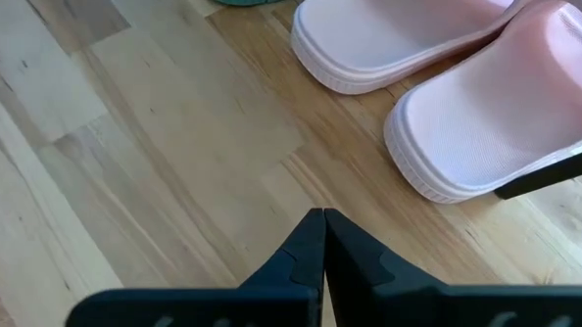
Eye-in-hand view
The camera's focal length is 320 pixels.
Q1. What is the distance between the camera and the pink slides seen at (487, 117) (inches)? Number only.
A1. 8.0

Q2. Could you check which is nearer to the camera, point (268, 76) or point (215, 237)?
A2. point (215, 237)

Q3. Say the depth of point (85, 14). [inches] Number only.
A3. 8.6

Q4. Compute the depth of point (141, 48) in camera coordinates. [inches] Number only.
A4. 8.5

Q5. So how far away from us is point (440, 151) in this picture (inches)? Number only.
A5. 7.2

